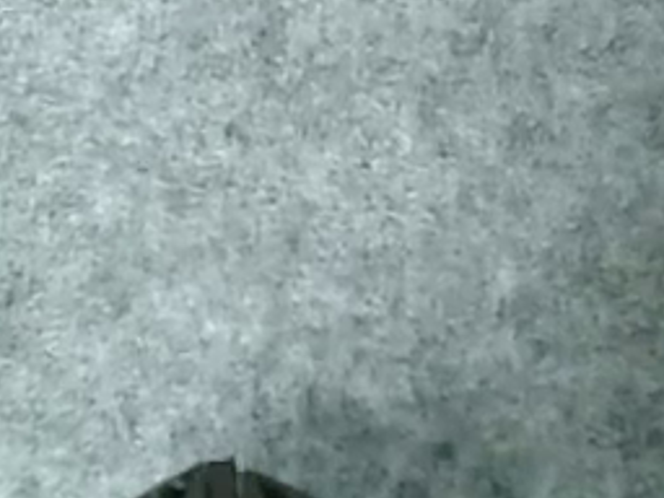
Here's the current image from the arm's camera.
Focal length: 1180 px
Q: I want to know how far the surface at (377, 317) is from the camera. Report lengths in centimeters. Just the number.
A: 17.3
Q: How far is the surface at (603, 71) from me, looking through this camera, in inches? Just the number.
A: 7.0
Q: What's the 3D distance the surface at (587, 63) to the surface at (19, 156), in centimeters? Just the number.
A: 8.7
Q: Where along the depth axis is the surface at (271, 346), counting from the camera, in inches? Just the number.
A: 6.8
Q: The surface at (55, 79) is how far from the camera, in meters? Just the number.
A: 0.180
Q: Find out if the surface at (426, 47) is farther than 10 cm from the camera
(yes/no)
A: Yes.
